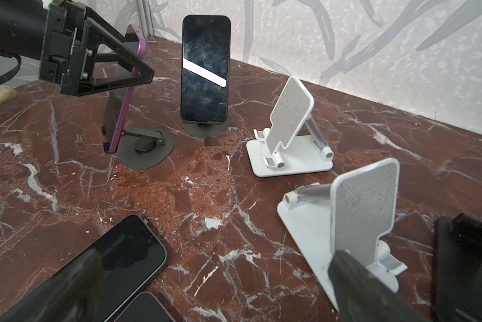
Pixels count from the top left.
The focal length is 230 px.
Lining up the fingers on the black phone at pixel (205, 68) means moving them 1.6 cm to the left and 1.0 cm up.
Horizontally, the dark round-based stand at pixel (146, 145) is offset from the gripper to the left.
The forward distance from the fingertips along the tool axis to the black phone at pixel (205, 68) is 28.0 cm.
